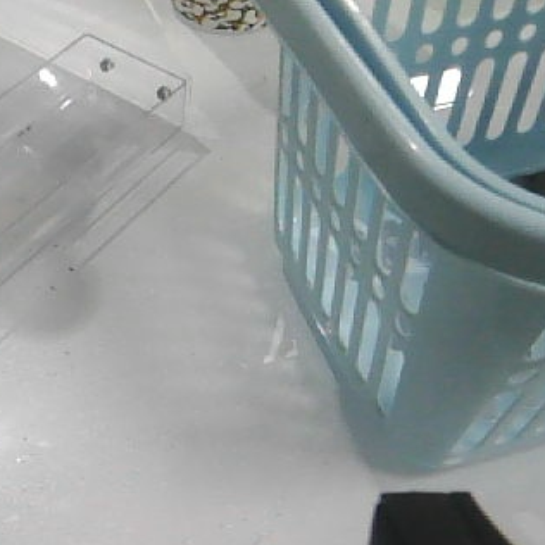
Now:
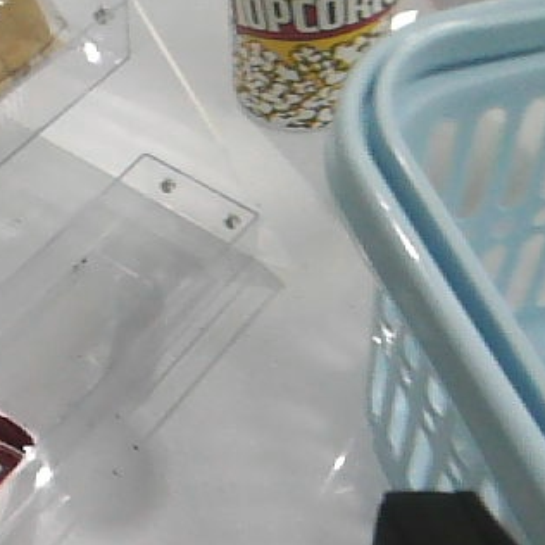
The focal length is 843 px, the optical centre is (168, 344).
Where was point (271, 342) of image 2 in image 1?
[195, 192]
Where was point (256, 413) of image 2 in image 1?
[179, 245]
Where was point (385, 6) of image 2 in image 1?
out of view
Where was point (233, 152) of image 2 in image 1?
[166, 48]
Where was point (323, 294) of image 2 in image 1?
[242, 156]
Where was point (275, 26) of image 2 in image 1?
out of view
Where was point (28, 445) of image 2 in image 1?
out of view
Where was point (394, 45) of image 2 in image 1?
out of view
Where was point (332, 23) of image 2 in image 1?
out of view
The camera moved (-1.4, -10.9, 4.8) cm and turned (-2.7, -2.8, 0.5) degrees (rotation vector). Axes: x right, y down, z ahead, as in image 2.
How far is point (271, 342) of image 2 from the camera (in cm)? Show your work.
Same point in image 1: (195, 192)
Lens distortion: small
With the camera's turn undone = (195, 192) rotated by (2.7, 2.8, -0.5) degrees = (235, 150)
Parallax in y = 150 - 342 = -192 px
Pixels from centre = 150 - 344 = -194 px
Depth = (focal length * move down - pixels from centre * move ahead) / parallax = (843 * (-10.9) - (-194) * 4.8) / (-192) = (-9188.7 - (-931.2)) / (-192) = -8257.5 / (-192) = 43.0 cm
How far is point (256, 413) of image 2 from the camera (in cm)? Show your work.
Same point in image 1: (179, 245)
Lens distortion: small
With the camera's turn undone = (179, 245) rotated by (2.7, 2.8, -0.5) degrees = (219, 204)
Parallax in y = 204 - 413 = -209 px
Pixels from centre = 204 - 344 = -140 px
Depth = (focal length * move down - pixels from centre * move ahead) / parallax = (843 * (-10.9) - (-140) * 4.8) / (-209) = (-9188.7 - (-672)) / (-209) = -8516.7 / (-209) = 40.7 cm
